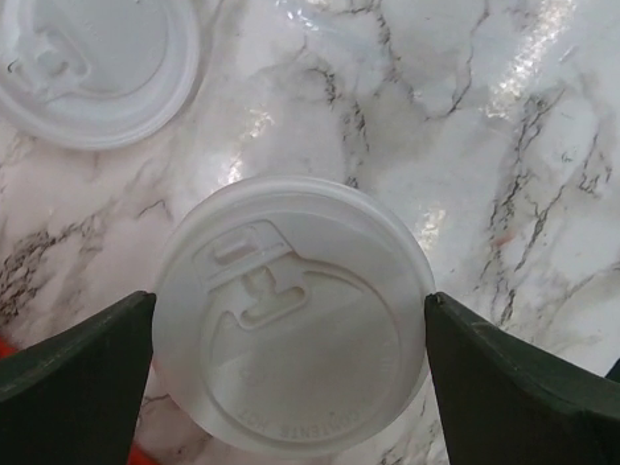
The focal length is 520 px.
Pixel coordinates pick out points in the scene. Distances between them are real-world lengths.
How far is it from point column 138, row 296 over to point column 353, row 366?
Estimated: 6.3 centimeters.
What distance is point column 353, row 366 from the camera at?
Around 15.0 centimeters.
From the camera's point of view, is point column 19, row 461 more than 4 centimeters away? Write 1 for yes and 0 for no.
1
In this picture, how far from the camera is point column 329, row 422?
Maybe 15.3 centimeters.
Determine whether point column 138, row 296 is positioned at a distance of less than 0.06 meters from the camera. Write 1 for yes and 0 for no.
0
